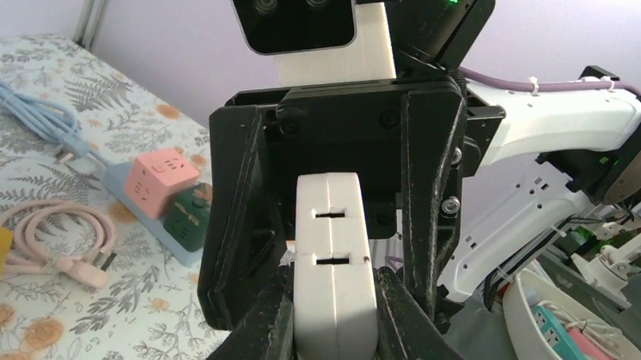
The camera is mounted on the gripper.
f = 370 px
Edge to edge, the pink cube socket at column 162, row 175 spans 0.080m.
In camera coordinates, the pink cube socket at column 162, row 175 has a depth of 0.448m.
